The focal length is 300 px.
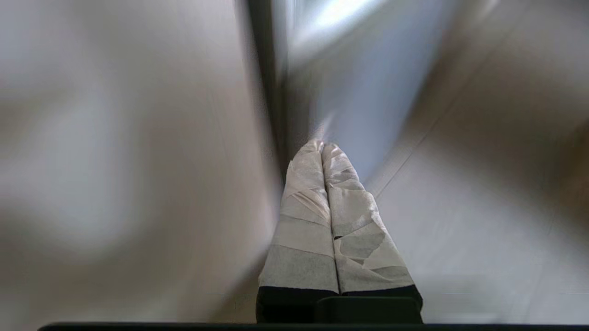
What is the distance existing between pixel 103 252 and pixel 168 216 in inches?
3.49

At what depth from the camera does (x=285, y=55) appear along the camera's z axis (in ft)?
1.33

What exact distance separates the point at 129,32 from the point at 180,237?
0.32 metres

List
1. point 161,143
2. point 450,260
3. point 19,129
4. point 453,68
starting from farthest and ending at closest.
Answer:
point 453,68, point 450,260, point 161,143, point 19,129

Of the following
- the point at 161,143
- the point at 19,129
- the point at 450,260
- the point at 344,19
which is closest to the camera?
the point at 19,129

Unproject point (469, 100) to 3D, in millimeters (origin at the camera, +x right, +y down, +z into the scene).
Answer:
(819, -324, 1400)

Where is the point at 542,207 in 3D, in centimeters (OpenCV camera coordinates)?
(95.0, 14.5, 113.7)

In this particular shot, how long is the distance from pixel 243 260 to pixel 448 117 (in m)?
1.11

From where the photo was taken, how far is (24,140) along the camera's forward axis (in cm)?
21.9

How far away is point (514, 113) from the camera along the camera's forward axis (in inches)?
53.48

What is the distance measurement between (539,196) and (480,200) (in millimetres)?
235

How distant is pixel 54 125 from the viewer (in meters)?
0.23

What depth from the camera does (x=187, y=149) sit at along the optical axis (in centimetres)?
37.5

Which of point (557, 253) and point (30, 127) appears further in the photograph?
point (557, 253)

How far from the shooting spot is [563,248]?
106.2 centimetres

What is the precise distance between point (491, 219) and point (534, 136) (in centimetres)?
48.8

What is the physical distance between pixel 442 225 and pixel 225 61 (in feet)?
3.41

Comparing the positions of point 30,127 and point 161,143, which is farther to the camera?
point 161,143

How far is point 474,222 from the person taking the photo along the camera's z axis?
1.11m

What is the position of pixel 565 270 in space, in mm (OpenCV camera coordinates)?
(935, 349, 1027)

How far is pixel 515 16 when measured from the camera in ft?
5.51

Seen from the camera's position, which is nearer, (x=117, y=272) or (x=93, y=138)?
(x=93, y=138)

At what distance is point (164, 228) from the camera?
423 millimetres
